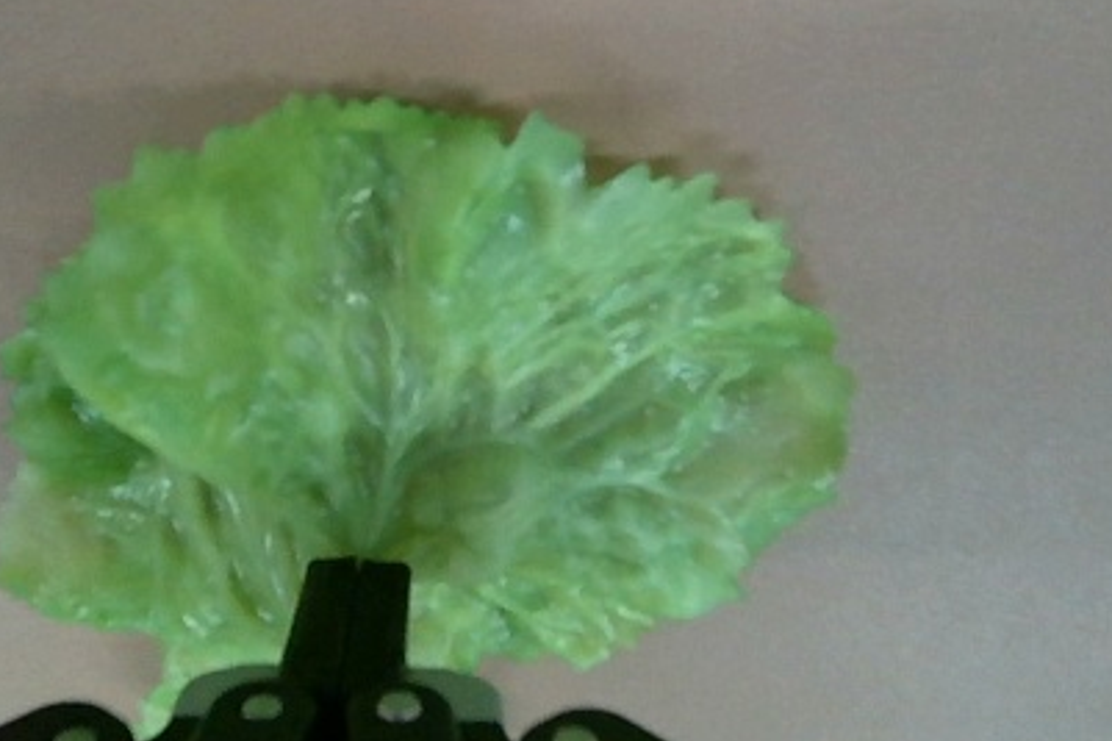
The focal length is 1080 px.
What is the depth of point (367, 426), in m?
0.140
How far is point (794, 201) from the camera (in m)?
0.136
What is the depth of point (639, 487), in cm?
14.4
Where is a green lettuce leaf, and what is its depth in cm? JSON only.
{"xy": [356, 328], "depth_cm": 13.7}
